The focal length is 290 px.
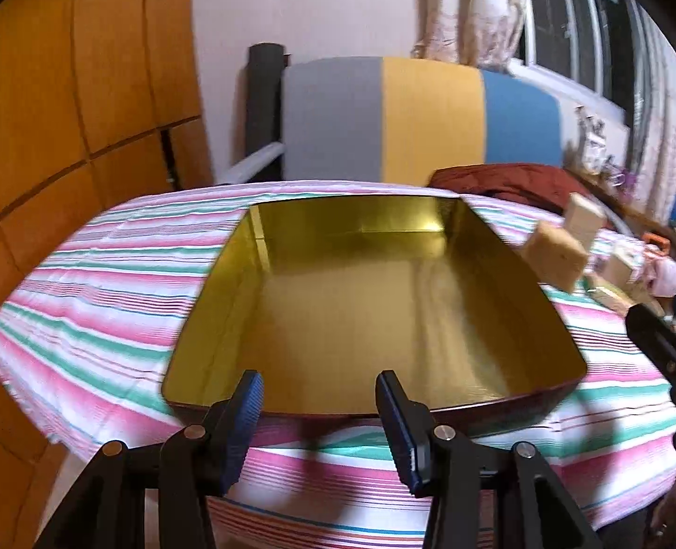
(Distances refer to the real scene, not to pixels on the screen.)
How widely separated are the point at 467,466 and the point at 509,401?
9.3 centimetres

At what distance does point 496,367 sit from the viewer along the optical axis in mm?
202

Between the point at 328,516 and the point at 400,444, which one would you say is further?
the point at 328,516

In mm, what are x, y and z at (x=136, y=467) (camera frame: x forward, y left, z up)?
(53, 57, -54)

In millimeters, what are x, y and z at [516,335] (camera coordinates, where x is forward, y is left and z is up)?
(220, -161, -51)

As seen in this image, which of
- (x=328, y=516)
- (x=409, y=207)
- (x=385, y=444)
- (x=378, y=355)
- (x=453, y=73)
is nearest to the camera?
(x=328, y=516)

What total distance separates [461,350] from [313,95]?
3.402 ft

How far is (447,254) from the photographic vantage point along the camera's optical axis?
0.333 metres

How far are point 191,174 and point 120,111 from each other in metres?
0.526

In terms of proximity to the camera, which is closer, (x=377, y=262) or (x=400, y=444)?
(x=400, y=444)

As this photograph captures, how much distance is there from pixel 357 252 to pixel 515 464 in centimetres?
29.5

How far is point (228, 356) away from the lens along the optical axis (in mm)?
220

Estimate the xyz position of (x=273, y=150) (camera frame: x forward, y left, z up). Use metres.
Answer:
(0.959, 0.225, 0.453)

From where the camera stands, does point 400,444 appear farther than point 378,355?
No

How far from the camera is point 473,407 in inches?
5.01

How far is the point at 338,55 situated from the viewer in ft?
3.274

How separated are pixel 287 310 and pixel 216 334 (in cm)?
7.1

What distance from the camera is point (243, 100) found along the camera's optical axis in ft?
3.831

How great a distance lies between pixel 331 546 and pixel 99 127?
3.596 feet

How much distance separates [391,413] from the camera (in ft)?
0.293

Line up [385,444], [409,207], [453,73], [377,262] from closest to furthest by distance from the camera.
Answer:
[385,444], [377,262], [409,207], [453,73]

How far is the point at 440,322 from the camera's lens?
24.6 cm

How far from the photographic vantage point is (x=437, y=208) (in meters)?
0.354
